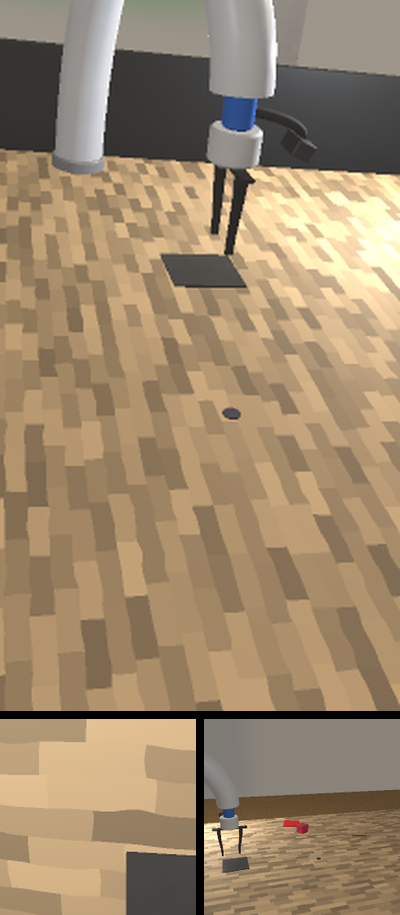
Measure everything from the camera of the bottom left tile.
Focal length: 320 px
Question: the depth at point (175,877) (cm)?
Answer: 16.2 cm

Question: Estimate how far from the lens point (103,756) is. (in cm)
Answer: 15.9 cm

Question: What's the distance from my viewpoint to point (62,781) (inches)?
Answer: 6.6 in

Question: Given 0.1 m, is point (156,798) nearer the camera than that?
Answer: No

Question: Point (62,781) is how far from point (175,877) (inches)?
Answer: 3.1 in

